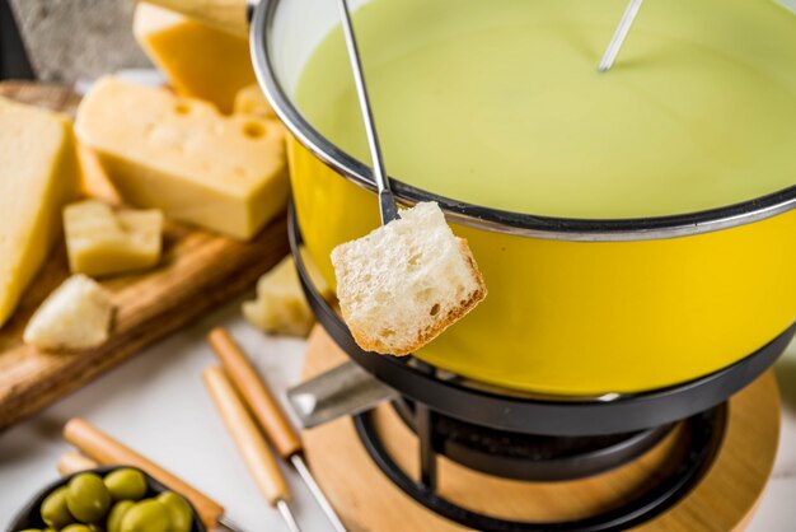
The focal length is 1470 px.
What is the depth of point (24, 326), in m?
0.689
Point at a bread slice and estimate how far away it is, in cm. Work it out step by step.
Location: (406, 281)
Opposite edges: (349, 326), (463, 239)
Size in the image = sqrt((463 - 349)^2 + (326 - 239)^2) = 143 px
Actual size ≈ 4.2 cm
Distance from the camera = focal length * actual size / size in the image = 1470 * 4.2 / 143 = 43.2 cm
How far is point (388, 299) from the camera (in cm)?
42.5
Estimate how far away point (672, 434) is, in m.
0.634
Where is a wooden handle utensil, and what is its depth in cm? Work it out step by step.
Location: (130, 457)
Opposite edges: (65, 425), (223, 514)
Size in the image = sqrt((223 - 65)^2 + (514 - 425)^2) = 181 px
Actual size ≈ 7.9 cm
Distance from the camera = focal length * actual size / size in the image = 1470 * 7.9 / 181 = 64.2 cm
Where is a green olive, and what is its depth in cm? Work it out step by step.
Location: (88, 498)
Opposite edges: (82, 474), (93, 522)
Size in the image = sqrt((93 - 82)^2 + (522 - 474)^2) = 49 px
Actual size ≈ 1.9 cm
Distance from the camera = focal length * actual size / size in the image = 1470 * 1.9 / 49 = 57.0 cm
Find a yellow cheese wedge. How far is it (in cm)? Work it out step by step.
Location: (187, 157)
Opposite edges: (78, 111), (286, 200)
Size in the image = sqrt((286 - 78)^2 + (200 - 111)^2) = 226 px
Actual size ≈ 11.3 cm
Distance from the camera = focal length * actual size / size in the image = 1470 * 11.3 / 226 = 73.5 cm
